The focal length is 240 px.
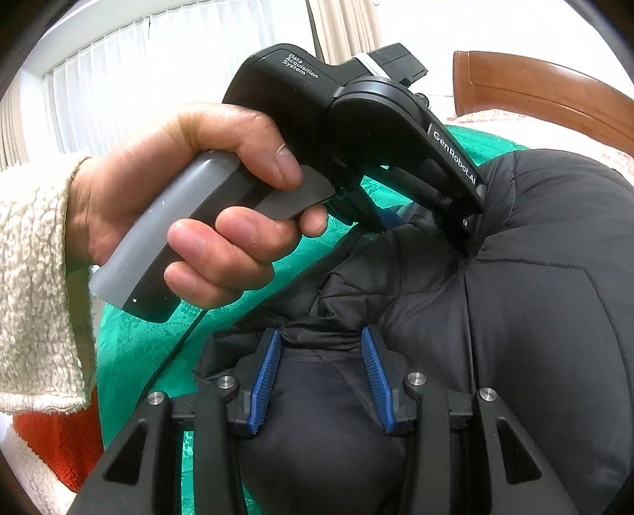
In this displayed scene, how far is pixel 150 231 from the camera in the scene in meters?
0.086

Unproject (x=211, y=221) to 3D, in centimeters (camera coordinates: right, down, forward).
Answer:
(-4.7, -2.2, 9.8)

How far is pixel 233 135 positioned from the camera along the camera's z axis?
81 millimetres

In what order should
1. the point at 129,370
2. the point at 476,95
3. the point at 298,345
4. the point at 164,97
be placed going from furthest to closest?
the point at 164,97 > the point at 476,95 > the point at 129,370 > the point at 298,345

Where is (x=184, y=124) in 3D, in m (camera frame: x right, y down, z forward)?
(-0.057, -0.062, 0.077)

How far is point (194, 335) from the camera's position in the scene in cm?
19.4

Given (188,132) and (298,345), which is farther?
(298,345)

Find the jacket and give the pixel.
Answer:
(535, 317)

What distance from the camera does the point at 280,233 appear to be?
104mm

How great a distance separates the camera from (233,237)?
9.7 cm

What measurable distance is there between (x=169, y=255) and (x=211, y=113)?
63mm

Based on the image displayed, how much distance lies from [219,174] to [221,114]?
0.027 metres

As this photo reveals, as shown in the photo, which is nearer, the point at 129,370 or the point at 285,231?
the point at 285,231

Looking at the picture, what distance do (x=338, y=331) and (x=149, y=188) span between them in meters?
0.113

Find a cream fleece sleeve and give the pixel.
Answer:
(36, 285)

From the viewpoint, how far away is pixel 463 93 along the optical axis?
3.993 ft

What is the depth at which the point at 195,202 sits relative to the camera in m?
0.091

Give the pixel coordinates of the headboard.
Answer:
(535, 95)

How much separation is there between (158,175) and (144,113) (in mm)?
2467

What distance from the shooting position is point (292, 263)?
22.9 cm
